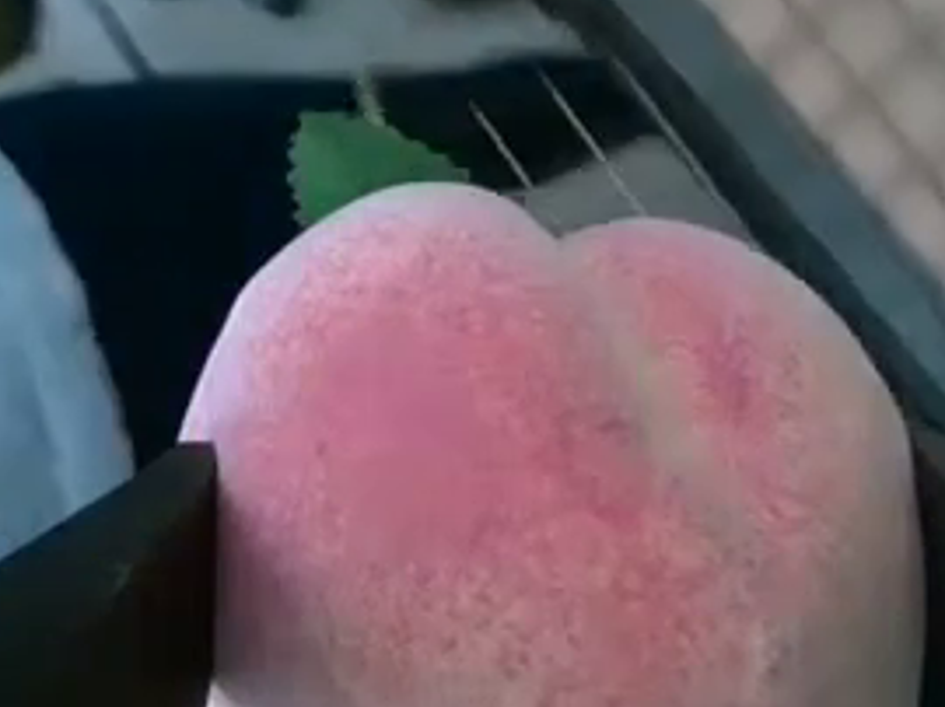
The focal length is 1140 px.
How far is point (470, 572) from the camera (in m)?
0.09
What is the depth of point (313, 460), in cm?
9.5
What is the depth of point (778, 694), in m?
0.09
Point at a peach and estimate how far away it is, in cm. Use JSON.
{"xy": [572, 554], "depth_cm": 8.9}
